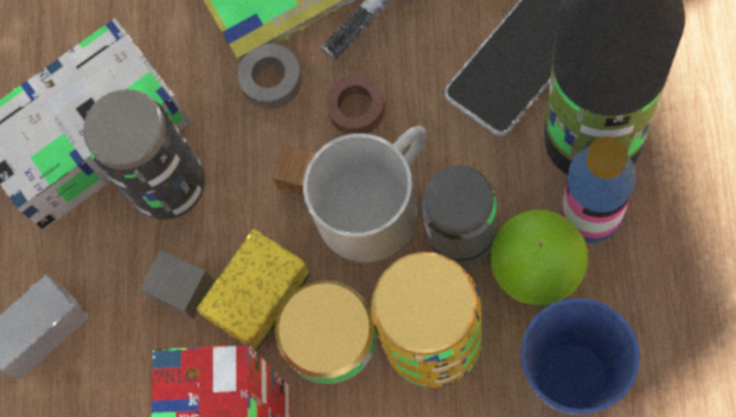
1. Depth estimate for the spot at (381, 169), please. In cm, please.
about 106.2 cm
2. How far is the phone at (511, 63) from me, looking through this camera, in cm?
about 107.7 cm
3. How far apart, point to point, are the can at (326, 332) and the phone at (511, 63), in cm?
about 30.3 cm
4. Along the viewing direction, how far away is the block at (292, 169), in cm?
about 104.0 cm
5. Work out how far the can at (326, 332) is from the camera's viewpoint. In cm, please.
about 98.9 cm
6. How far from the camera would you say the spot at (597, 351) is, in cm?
about 98.2 cm
